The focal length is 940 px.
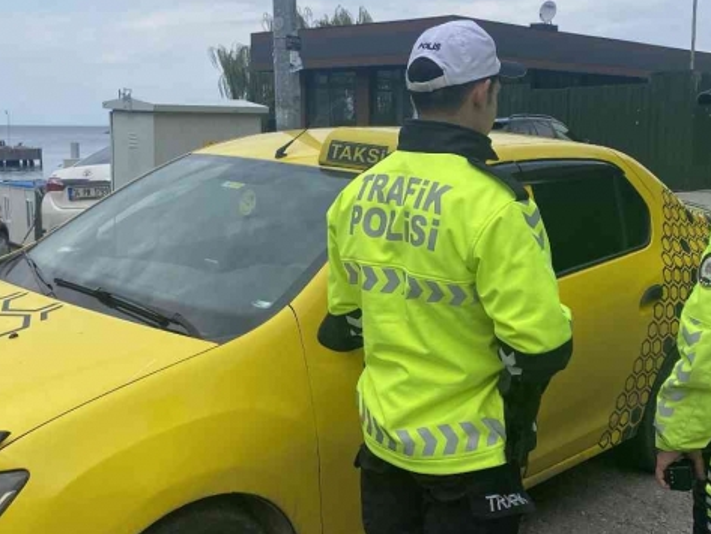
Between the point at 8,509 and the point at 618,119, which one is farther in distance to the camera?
the point at 618,119

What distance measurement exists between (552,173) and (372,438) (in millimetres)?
1895

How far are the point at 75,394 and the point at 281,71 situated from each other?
7.60 m

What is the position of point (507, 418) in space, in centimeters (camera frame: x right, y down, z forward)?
(38, 37, 230)

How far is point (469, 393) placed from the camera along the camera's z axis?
225 cm

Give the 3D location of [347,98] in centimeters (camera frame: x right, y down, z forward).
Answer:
(-22, -522, 2912)

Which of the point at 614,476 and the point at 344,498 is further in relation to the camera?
the point at 614,476

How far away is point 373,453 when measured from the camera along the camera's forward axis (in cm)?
240

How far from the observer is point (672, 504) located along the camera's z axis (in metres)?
4.23

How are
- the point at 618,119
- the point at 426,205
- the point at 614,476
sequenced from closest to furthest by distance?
the point at 426,205 → the point at 614,476 → the point at 618,119

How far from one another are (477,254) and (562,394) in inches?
68.8

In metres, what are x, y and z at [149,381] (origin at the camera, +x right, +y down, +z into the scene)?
(-0.56, 0.31, 2.58)

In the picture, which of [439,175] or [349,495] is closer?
[439,175]

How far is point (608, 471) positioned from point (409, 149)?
9.46ft

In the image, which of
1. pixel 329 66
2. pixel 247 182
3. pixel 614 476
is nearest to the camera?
pixel 247 182

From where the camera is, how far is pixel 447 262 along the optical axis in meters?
2.19

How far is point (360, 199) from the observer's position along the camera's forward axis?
237 cm

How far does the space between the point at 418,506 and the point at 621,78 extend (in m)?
31.1

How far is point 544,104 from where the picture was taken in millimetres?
23152

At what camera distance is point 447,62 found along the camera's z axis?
2.26 meters

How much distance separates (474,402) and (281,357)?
2.51 feet

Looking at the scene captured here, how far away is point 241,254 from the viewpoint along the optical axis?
3.28m

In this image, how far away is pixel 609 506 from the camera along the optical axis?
4.21m
